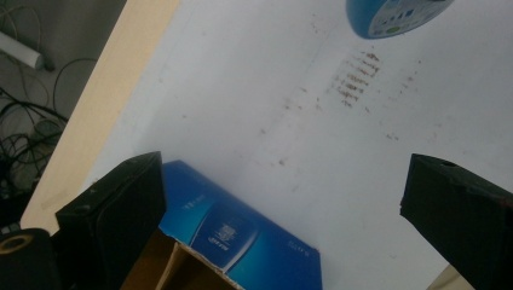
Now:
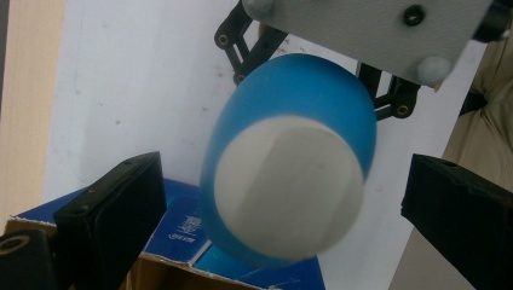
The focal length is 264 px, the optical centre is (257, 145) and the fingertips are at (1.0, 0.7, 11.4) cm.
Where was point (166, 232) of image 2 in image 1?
[207, 234]
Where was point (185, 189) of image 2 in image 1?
[222, 196]
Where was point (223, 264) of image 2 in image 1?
[247, 279]
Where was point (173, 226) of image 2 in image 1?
[212, 230]
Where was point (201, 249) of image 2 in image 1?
[233, 259]
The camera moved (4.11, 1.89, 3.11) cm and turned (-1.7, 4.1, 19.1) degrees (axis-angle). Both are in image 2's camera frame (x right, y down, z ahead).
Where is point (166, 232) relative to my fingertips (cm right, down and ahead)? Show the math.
Same point in image 1: (207, 234)
Lens distortion: small
Corrected for the turn = (207, 234) rotated by (1.7, -4.1, -19.1) degrees = (219, 241)
Shift in x = 219 − 166 = 53 px
Pixels from centre = 219 − 257 = -38 px
Depth = (focal length × move right − pixels from centre × move ahead) / shift = (264 × 4.11 − (-38) × 3.11) / 53 = (1085.04 − (-118.18)) / 53 = 1203.22 / 53 = 22.7 cm
Right of the camera = (x − centre x) × depth / focal length = (166 − 257) × 22.7 / 264 = -7.8 cm
Down from the camera = (y − centre y) × depth / focal length = (232 − 145) × 22.7 / 264 = 7.5 cm
From the fingertips = (right, down, depth) − fingertips = (-7.8, 7.5, 22.7) − (1.0, 0.7, 11.4) = (-8.8, 6.8, 11.3) cm
Between the fingers? no
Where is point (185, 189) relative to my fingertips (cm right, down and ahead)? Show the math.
Same point in image 1: (222, 196)
Lens distortion: small
Corrected for the turn = (222, 196) rotated by (1.7, -4.1, -19.1) degrees = (221, 200)
Shift in x = 221 − 185 = 36 px
Pixels from centre = 221 − 257 = -36 px
Depth = (focal length × move right − pixels from centre × move ahead) / shift = (264 × 4.11 − (-36) × 3.11) / 36 = (1085.04 − (-111.96)) / 36 = 1197 / 36 = 33.2 cm
Right of the camera = (x − centre x) × depth / focal length = (185 − 257) × 33.2 / 264 = -9.1 cm
Down from the camera = (y − centre y) × depth / focal length = (189 − 145) × 33.2 / 264 = 5.5 cm
From the fingertips = (right, down, depth) − fingertips = (-9.1, 5.5, 33.2) − (1.0, 0.7, 11.4) = (-10.1, 4.8, 21.8) cm
Between the fingers? no
